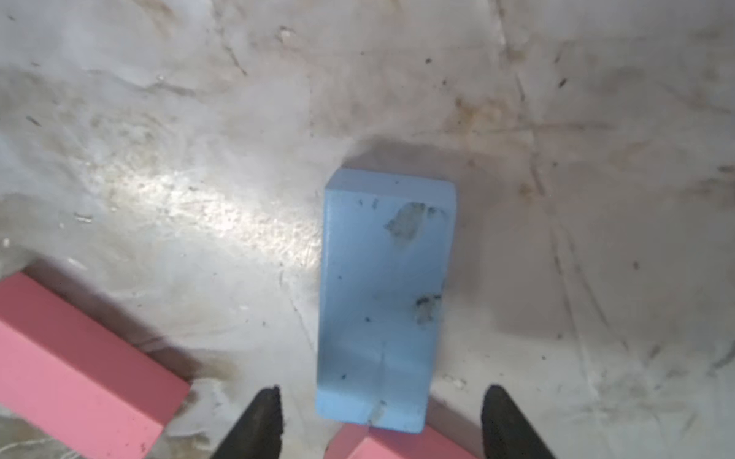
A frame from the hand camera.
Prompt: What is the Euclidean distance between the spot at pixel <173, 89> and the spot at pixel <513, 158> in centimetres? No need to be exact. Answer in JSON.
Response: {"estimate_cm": 8}

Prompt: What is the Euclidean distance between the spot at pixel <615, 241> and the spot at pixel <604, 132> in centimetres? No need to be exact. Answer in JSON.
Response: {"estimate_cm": 3}

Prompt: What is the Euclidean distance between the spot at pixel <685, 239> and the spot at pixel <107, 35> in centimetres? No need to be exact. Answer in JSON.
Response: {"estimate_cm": 15}

